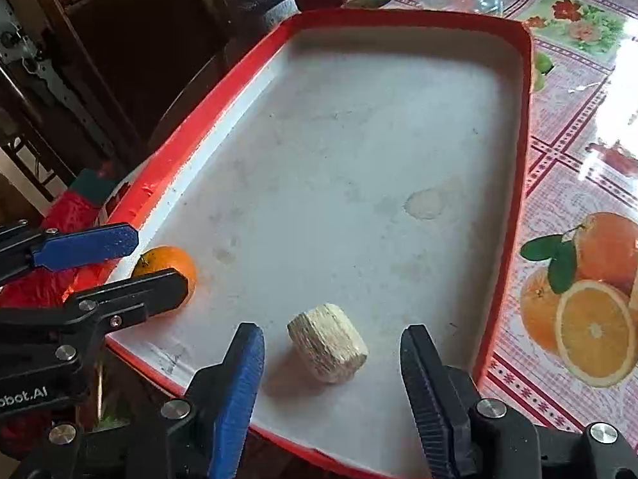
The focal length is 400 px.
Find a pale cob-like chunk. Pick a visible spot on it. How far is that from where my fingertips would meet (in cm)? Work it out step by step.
Where the fingertips would meet: at (332, 341), depth: about 12.9 cm
Pale cob-like chunk: at (327, 351), depth: about 13.9 cm
Forward = object depth - fingertip depth = 13.9 - 12.9 = 1.0 cm
Right of the fingertips: about -0.2 cm
Down from the fingertips: about 0.7 cm
Distance = sqrt(forward^2 + right^2 + down^2) = sqrt(1.0^2 + (-0.2)^2 + 0.7^2) = 1.2 cm
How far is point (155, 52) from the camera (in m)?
0.99
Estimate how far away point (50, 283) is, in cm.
49.2
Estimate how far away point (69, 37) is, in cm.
82.2
